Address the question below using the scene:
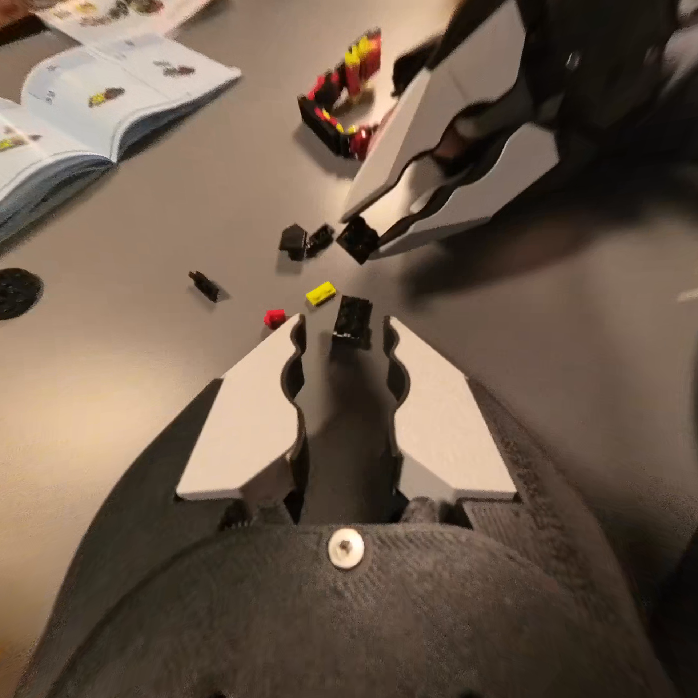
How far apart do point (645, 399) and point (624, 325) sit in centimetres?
4.5

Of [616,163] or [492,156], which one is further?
[616,163]

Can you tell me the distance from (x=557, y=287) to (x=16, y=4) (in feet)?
1.61

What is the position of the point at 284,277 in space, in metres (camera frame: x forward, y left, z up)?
(0.179, 0.040, 0.044)

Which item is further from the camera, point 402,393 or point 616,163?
point 616,163

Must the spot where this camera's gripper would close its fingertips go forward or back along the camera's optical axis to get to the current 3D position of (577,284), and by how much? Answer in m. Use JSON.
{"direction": "forward", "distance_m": 0.033}

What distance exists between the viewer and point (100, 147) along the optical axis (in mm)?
206

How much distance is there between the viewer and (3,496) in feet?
0.43

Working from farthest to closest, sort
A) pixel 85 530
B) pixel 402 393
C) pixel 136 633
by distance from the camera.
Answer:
1. pixel 85 530
2. pixel 402 393
3. pixel 136 633

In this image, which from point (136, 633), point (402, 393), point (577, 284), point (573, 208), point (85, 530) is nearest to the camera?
point (136, 633)

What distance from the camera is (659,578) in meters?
0.13

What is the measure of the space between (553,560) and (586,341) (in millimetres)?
161

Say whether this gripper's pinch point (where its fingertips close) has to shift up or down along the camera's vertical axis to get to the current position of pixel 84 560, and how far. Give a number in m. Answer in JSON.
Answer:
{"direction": "down", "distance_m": 0.052}

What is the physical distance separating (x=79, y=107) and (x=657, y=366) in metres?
0.41

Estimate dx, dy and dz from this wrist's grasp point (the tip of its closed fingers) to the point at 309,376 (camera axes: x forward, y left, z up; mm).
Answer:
(5, 22, -30)

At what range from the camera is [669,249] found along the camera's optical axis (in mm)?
197

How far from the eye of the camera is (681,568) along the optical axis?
0.14 m

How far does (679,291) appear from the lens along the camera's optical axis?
0.608 ft

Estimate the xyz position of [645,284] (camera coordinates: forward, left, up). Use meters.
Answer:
(0.186, -0.189, 0.041)

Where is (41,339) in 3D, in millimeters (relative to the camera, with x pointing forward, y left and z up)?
(158, 166, 5)

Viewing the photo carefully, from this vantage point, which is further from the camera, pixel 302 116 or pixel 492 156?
pixel 302 116

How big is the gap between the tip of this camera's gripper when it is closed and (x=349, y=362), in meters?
0.02

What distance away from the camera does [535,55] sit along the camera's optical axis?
12.7cm

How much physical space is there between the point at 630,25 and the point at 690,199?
166mm

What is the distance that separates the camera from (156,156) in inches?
8.31

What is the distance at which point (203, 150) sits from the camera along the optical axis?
0.707ft

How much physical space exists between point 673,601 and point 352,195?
0.23 meters
